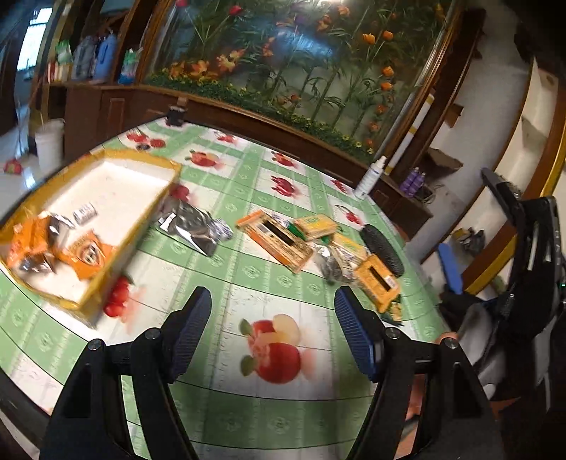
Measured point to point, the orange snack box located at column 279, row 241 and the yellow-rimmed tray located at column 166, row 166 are twenty-three centimetres apart.
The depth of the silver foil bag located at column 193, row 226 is twenty-eight centimetres.
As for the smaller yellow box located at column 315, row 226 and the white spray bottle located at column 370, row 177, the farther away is the white spray bottle.
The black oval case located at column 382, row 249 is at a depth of forty-three centimetres.
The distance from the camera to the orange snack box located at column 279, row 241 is thirty-three centimetres.
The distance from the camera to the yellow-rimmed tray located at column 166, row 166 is thirty-four centimetres.
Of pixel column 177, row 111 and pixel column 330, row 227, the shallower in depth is pixel column 330, row 227.
